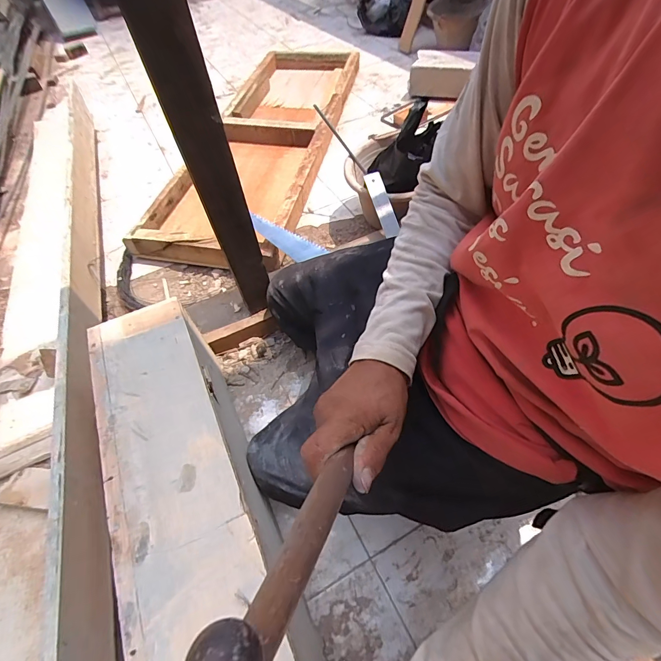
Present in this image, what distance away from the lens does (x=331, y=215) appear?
102.7cm

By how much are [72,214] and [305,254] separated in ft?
1.774

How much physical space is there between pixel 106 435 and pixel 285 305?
0.334m

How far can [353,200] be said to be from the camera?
1.049m

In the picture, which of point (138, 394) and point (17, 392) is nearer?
point (138, 394)

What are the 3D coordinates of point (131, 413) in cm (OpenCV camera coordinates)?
(-26.2, 10.8, 47.2)

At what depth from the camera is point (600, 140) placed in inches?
7.08

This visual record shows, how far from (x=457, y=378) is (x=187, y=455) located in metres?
0.326

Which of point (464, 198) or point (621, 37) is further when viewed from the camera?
point (464, 198)

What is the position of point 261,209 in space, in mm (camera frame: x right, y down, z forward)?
(-208, -364, 1078)

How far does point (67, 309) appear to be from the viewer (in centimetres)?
62.8

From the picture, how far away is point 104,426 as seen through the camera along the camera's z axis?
462 mm

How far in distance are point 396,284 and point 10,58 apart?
240.0cm

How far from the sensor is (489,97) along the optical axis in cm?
28.9

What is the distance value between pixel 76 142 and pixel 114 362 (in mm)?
886

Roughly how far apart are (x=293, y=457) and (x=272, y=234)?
518 mm

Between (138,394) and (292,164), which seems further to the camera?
(292,164)

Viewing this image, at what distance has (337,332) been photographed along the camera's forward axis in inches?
21.85

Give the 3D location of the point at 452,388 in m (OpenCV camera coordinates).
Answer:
(0.124, 0.059, 0.370)

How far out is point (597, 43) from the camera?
18.8 cm

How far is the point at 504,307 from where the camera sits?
12.28 inches

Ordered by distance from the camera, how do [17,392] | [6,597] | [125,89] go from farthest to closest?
[125,89]
[17,392]
[6,597]

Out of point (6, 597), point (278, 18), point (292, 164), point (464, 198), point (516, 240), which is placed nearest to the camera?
point (516, 240)
